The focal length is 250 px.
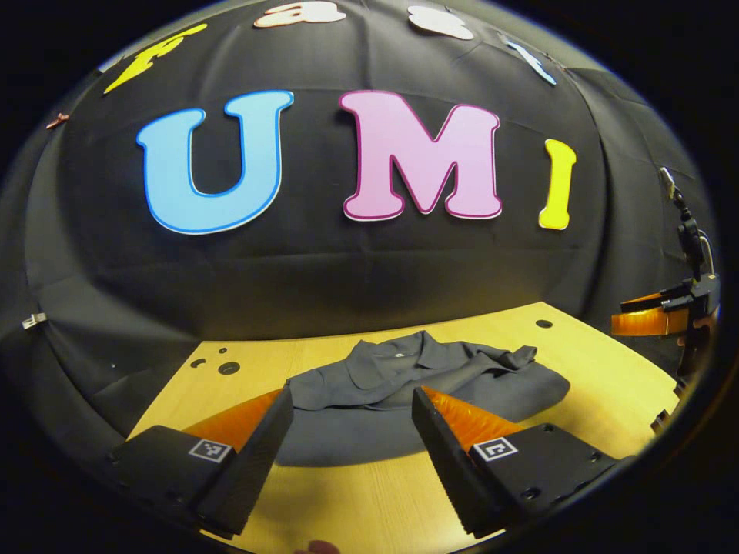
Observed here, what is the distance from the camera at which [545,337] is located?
48.4 centimetres

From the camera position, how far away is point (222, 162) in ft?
1.11

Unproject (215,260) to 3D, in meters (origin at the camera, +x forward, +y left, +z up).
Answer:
(0.420, 0.305, 0.040)

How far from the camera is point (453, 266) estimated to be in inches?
20.93

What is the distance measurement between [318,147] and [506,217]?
0.44 metres

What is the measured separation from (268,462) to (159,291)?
0.55 meters

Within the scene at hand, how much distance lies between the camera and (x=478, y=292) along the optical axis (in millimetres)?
584

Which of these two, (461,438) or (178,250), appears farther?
(178,250)

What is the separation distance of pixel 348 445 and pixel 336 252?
0.38 m

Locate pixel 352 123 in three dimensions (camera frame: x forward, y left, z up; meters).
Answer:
(0.365, 0.024, 0.315)

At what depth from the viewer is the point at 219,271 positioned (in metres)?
0.43

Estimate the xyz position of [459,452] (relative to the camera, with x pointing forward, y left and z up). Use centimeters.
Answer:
(7.1, -3.9, -8.1)

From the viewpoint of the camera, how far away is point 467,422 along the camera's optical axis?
0.321ft

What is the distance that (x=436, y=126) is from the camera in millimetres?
384

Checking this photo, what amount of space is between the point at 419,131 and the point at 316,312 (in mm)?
476

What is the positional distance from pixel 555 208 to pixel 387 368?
2.095ft

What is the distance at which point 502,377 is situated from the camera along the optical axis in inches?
14.74

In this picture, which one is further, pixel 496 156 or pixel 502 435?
pixel 496 156

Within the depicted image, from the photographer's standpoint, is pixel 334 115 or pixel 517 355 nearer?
pixel 334 115

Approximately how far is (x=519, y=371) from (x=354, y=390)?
0.31 m

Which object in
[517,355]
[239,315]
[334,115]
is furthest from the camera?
[239,315]

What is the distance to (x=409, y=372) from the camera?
0.43m

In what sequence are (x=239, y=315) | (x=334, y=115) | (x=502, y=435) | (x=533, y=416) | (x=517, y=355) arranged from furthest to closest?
(x=239, y=315), (x=517, y=355), (x=334, y=115), (x=533, y=416), (x=502, y=435)
